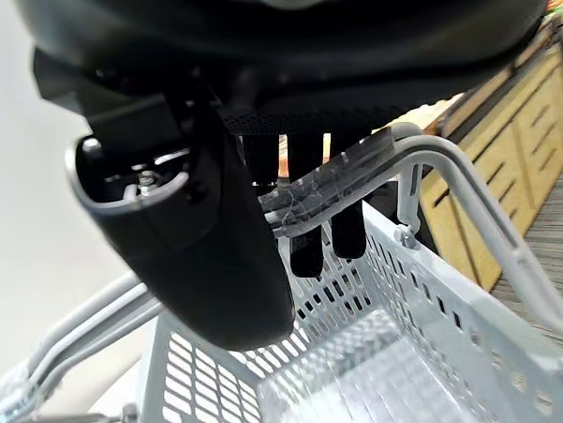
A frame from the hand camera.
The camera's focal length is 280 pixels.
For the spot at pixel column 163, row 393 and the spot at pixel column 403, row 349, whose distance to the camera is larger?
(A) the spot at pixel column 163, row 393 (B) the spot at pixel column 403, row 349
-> (B)
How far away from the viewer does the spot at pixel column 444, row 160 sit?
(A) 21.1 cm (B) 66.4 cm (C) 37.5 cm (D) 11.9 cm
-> (D)
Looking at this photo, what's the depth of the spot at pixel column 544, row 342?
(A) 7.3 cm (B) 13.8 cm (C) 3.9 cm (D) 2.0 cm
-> (B)
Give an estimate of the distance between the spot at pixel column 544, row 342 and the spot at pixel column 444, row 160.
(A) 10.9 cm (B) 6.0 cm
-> (A)
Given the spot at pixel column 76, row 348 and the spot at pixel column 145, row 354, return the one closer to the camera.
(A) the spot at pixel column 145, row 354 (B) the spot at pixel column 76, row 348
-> (B)
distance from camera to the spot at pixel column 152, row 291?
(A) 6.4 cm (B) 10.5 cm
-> (A)
